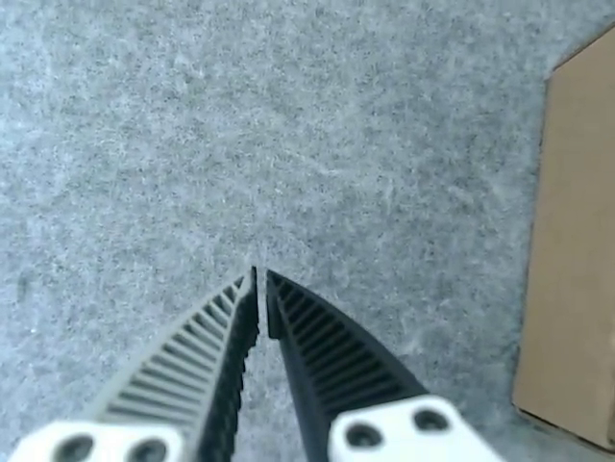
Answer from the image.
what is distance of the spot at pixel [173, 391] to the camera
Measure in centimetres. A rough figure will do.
Roughly 8 centimetres.

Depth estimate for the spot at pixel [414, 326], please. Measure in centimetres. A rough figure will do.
17 centimetres or so.

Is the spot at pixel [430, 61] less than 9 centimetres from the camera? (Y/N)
N

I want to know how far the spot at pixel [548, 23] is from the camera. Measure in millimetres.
Around 183 millimetres.

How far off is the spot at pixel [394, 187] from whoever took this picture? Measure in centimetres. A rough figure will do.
Estimated at 17 centimetres.

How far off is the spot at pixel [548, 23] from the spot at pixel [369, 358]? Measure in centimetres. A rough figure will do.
Around 17 centimetres, point to point.

